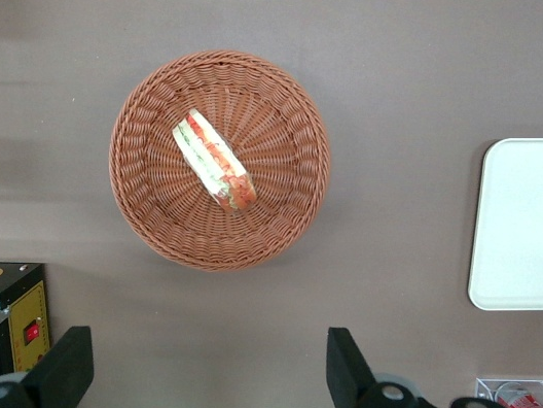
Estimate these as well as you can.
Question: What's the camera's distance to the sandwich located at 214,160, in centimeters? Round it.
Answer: 48 cm or so.

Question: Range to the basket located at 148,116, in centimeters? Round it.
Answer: Looks like 55 cm.

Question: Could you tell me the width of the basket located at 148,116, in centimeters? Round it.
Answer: I'd say 29 cm.

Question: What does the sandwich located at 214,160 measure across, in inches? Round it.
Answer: roughly 2 in

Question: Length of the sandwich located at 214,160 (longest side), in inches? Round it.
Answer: 6 in or so.

